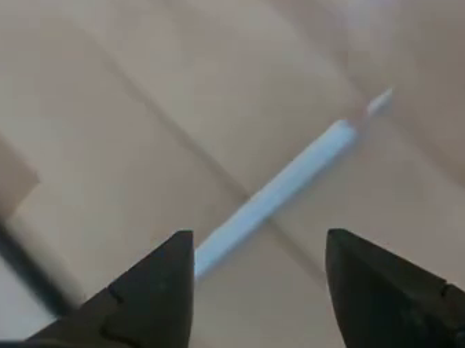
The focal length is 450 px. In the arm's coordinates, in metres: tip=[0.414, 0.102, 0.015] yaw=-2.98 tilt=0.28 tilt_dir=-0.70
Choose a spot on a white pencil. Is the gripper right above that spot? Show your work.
White pencil: at (292, 180)
Where the gripper would land: (269, 217)
Error right in the image: about 0.006 m
Error up in the image: about 0.011 m
Image right, in the arm's axes = (cos(yaw), sin(yaw)) = (cos(-2.98), sin(-2.98)) = (-0.987, -0.161)
Image up, in the arm's axes = (-sin(yaw), cos(yaw)) = (0.161, -0.987)
Move = error right * image right + error up * image up = 0.006 * (-0.987, -0.161) + 0.011 * (0.161, -0.987) = (-0.004, -0.012) m
Goal = tip + move = (0.414, 0.102) + (-0.004, -0.012) = (0.410, 0.090) m
Length of the move = sqrt((-0.004)^2 + (-0.012)^2) = 0.013 m
Lined up (within 0.02 m)? 0.013 < 0.02, so yes
